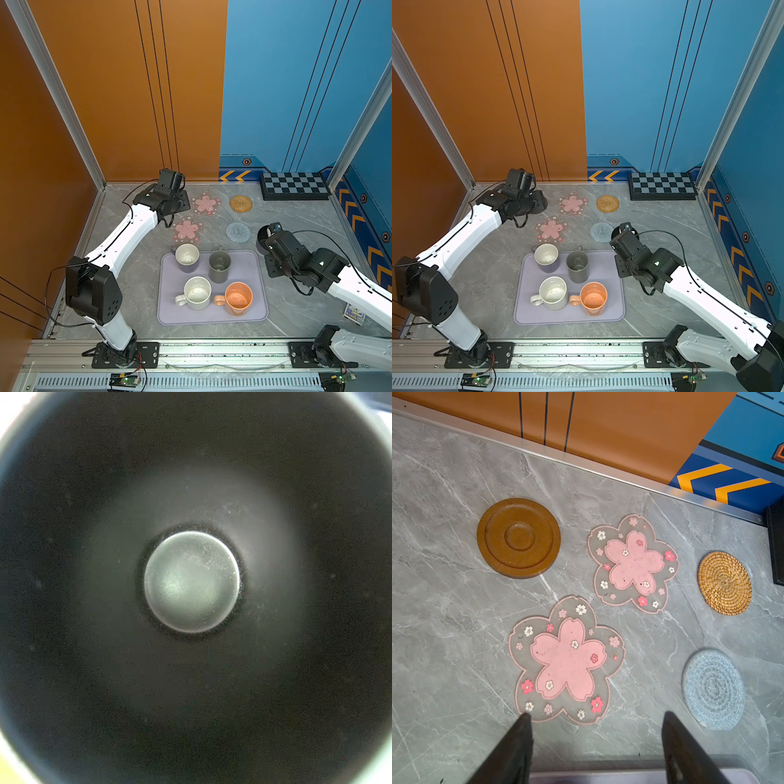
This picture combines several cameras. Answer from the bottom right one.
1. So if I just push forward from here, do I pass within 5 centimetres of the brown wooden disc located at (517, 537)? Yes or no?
no
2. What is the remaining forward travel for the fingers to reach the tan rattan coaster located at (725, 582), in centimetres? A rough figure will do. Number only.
30
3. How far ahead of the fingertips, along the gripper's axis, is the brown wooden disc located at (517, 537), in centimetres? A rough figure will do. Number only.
26
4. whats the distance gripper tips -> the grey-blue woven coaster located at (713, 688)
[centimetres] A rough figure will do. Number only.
31
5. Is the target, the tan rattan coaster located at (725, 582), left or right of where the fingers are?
right
